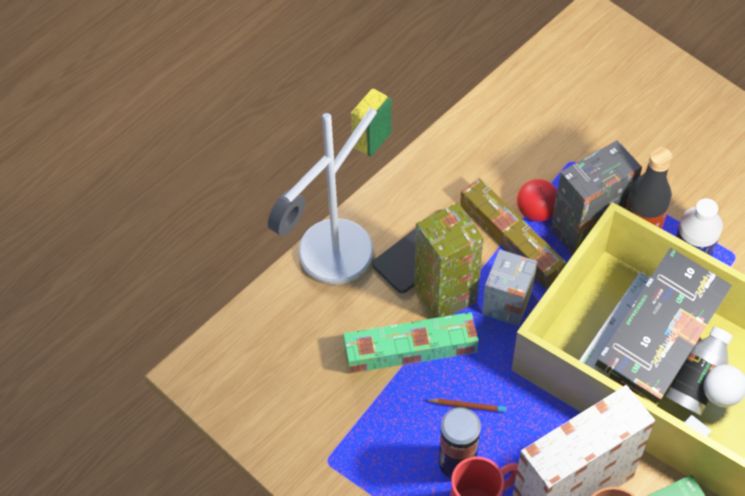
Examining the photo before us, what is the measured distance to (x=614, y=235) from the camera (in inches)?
84.78

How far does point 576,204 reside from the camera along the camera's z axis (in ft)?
6.88

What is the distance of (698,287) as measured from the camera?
2.00 m

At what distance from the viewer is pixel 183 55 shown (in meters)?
3.24

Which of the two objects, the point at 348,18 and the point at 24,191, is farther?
the point at 348,18

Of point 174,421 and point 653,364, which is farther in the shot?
point 174,421

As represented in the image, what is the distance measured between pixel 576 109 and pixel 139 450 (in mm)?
1065

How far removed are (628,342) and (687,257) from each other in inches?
7.34

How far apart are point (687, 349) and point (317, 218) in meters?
1.19

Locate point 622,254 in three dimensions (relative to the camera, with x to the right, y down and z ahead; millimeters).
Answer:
(378, 10, 2179)

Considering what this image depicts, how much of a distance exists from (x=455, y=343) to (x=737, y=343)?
41.7cm

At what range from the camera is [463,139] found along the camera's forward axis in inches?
91.34

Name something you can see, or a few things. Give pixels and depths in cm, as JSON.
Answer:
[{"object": "pen", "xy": [468, 404], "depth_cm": 206.8}]

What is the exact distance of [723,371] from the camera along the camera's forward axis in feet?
6.47

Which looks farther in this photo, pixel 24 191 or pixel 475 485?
pixel 24 191

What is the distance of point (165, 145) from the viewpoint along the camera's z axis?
311.3cm

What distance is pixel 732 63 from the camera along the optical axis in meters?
3.20

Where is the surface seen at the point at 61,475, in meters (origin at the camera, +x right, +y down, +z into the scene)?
(-0.586, 0.430, 2.723)
